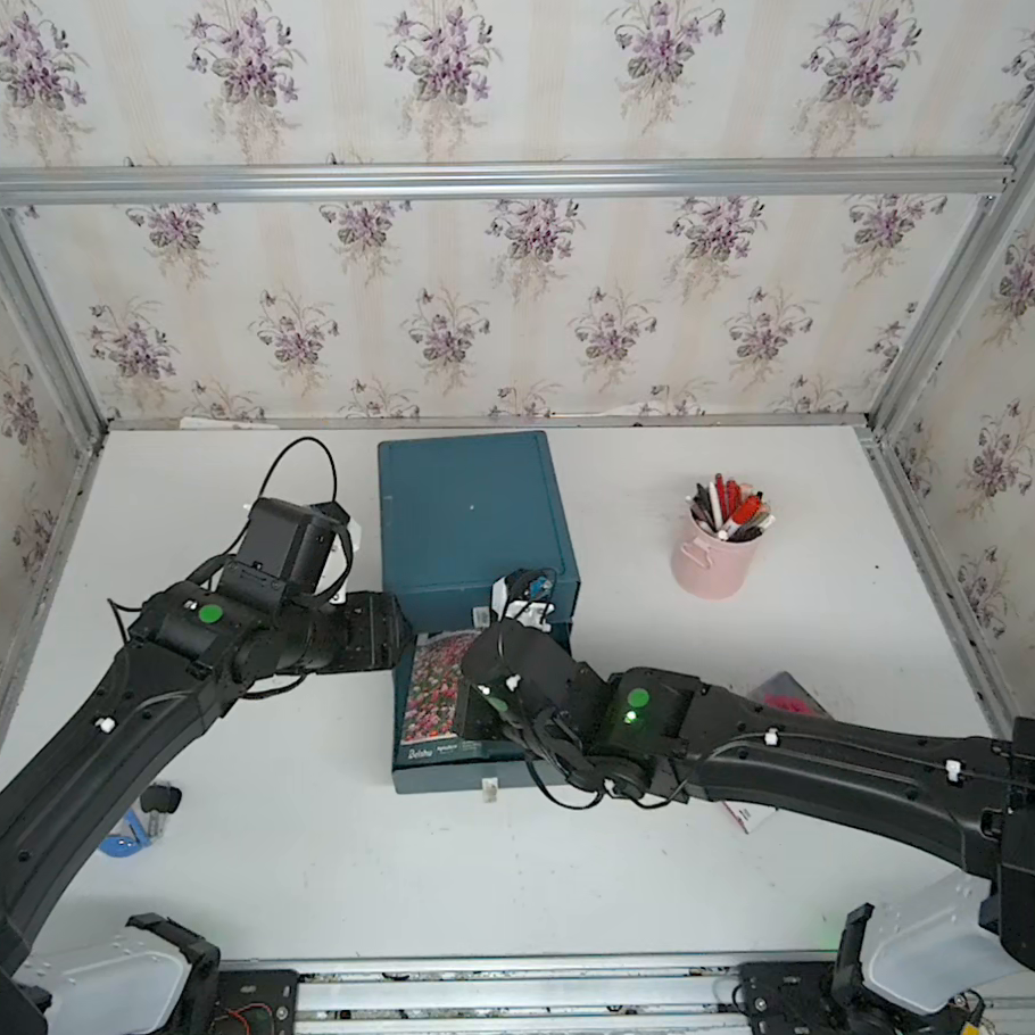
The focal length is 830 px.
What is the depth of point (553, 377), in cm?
122.0
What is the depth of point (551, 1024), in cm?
74.8
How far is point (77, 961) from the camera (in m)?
0.545
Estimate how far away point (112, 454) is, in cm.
119.2
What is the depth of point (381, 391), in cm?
122.6
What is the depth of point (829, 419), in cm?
127.7
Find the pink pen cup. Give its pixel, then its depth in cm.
(710, 566), 97.3 cm
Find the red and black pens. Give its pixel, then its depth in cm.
(719, 506), 100.1 cm
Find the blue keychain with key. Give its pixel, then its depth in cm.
(158, 802), 84.3 cm
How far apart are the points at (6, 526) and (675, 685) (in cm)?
87.5
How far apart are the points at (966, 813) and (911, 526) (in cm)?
80.0
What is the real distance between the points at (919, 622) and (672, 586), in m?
0.305
